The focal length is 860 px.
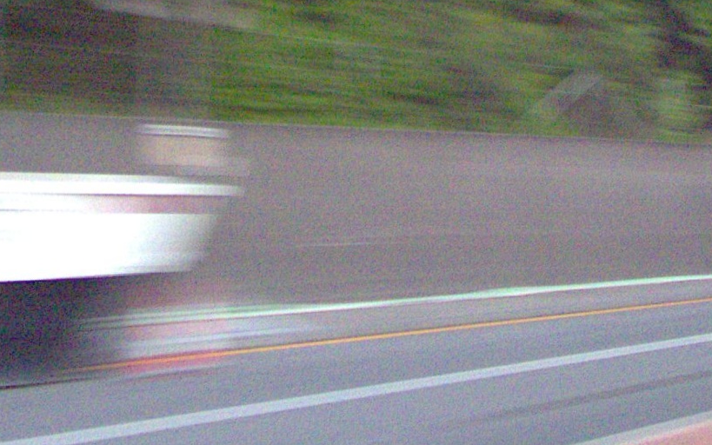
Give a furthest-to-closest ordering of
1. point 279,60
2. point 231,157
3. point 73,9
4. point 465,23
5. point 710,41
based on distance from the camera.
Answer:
point 710,41, point 465,23, point 279,60, point 73,9, point 231,157

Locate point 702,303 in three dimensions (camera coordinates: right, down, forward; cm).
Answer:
(485, 111, 1155)

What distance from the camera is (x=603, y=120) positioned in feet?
55.6

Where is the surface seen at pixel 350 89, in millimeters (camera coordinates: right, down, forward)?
(-46, -1965, 13379)

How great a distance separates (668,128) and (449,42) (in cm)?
443

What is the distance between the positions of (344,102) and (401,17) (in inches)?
88.4

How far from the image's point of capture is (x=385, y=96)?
44.7 feet

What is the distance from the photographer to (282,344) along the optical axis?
890 centimetres

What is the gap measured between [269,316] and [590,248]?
5.67 meters

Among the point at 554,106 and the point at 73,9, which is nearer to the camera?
the point at 73,9

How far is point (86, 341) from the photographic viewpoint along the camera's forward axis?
8560mm

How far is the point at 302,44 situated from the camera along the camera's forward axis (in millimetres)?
14435

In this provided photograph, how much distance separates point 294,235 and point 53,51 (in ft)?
14.1

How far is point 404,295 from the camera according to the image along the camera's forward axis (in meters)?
11.2

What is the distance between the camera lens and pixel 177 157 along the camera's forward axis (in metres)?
10.1

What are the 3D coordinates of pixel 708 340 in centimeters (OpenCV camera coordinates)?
(365, 119, 853)

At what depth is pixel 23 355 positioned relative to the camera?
7106mm

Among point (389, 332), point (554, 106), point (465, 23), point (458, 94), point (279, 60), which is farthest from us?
point (554, 106)

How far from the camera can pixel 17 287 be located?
7.05 metres

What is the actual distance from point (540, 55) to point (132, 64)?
774 centimetres

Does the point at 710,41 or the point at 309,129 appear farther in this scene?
the point at 710,41

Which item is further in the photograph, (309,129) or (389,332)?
(309,129)

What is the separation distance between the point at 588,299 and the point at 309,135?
14.2ft
